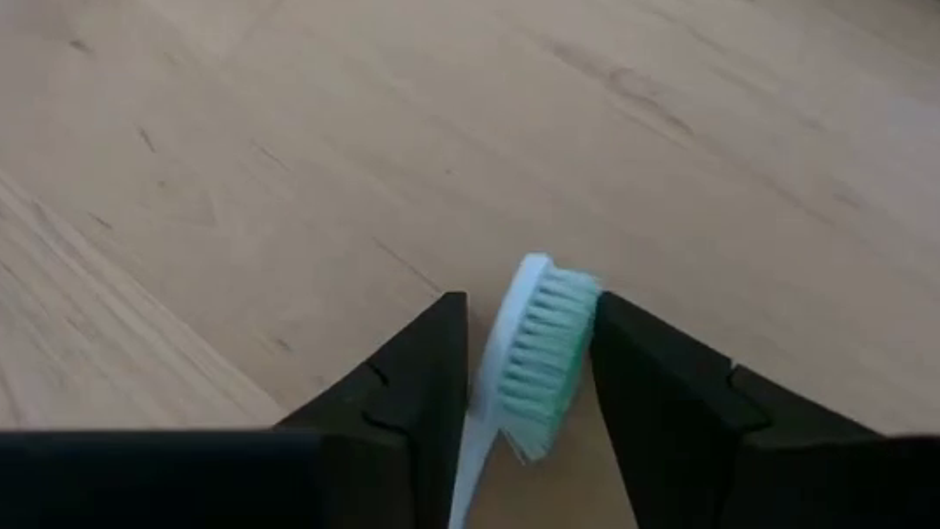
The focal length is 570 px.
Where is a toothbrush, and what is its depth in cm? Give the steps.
Pixel: (530, 366)
Opposite edges: (475, 384), (564, 413)
Span in pixels = √((564 - 475)² + (413 - 384)²) = 94 px
Physical span ≈ 1.5 cm
Distance from the camera = focal length × physical span / span in pixels = 570 × 1.5 / 94 = 9.1 cm
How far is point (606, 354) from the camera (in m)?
0.09
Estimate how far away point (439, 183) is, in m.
0.11
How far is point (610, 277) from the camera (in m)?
0.10
